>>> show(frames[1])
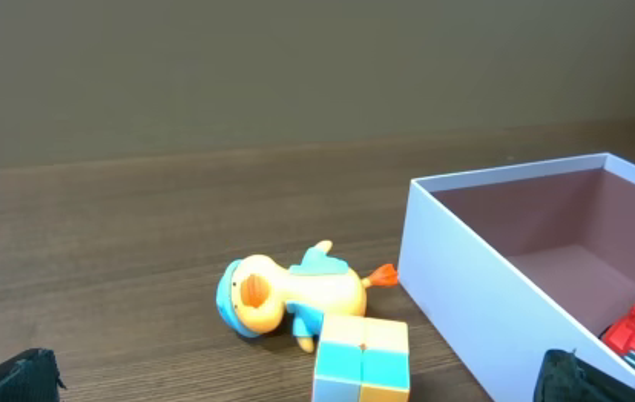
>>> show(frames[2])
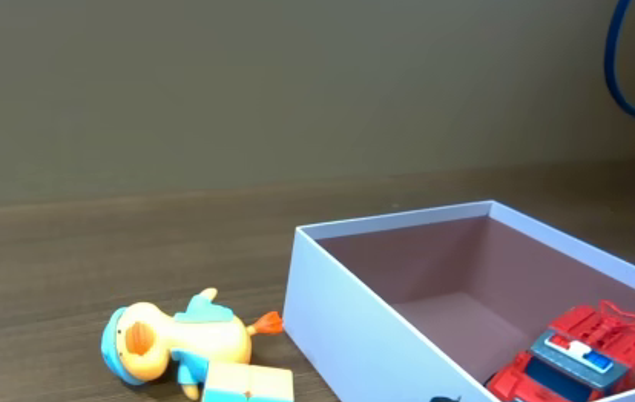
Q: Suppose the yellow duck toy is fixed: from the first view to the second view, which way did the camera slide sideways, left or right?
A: right
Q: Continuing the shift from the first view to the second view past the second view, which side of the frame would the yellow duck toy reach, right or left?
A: left
